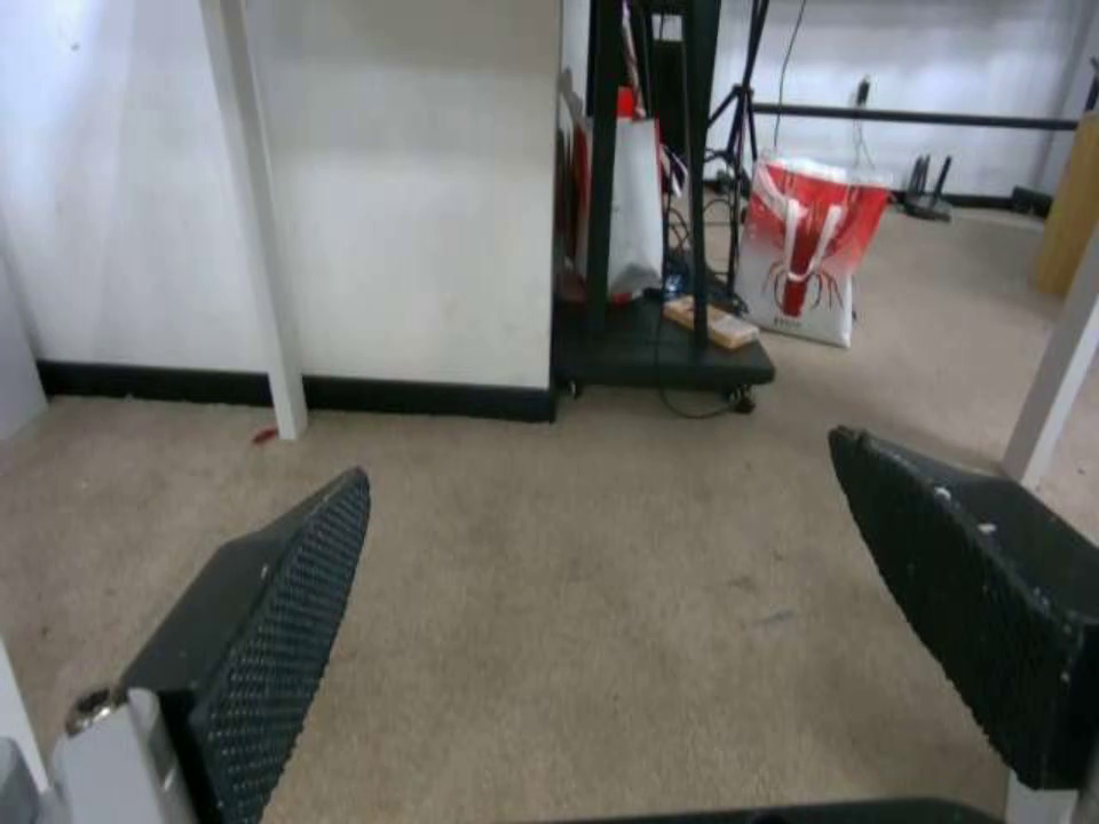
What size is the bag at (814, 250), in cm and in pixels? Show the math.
Actual span ≈ 25.3 cm
Edge pixels: (745, 237), (860, 260)
Span in the image = √((860 - 745)² + (260 - 237)²) = 117 px
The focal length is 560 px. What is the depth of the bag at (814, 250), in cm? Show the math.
Distance = focal length · actual span / span in the image = 560 · 25.3 / 117 = 121.1 cm
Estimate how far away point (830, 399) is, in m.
1.109
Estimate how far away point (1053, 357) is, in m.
0.860
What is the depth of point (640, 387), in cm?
106.2
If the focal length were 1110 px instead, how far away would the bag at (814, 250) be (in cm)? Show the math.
Distance = focal length · actual span / span in the image = 1110 · 25.3 / 117 = 240.0 cm
